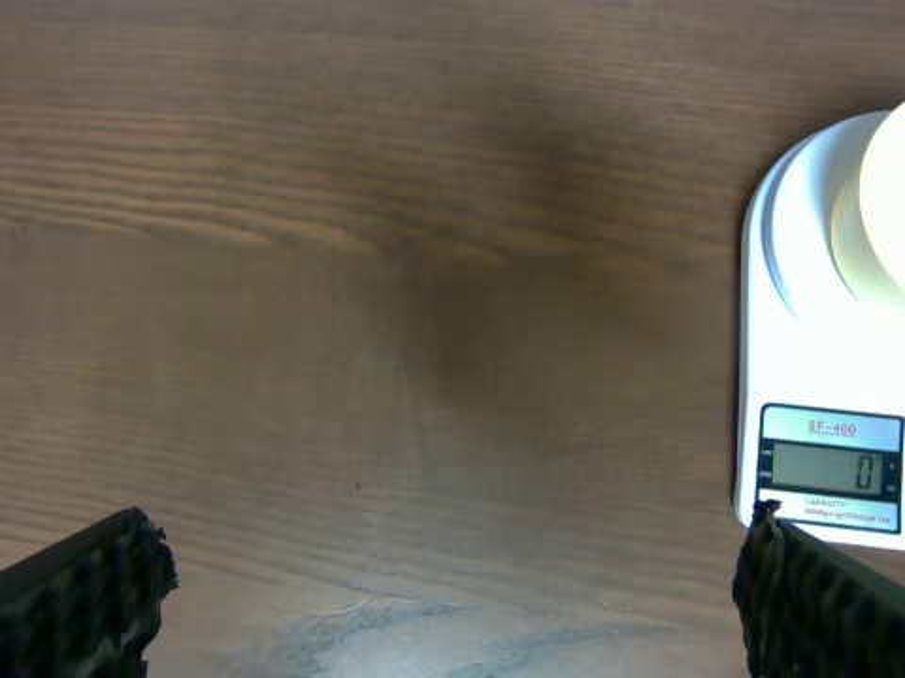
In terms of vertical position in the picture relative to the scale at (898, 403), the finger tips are further down.
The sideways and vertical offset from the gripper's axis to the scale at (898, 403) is 21.1 cm right and 8.4 cm down.
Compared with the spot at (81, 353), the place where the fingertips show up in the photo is lower.
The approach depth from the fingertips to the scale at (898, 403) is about 17.7 cm.
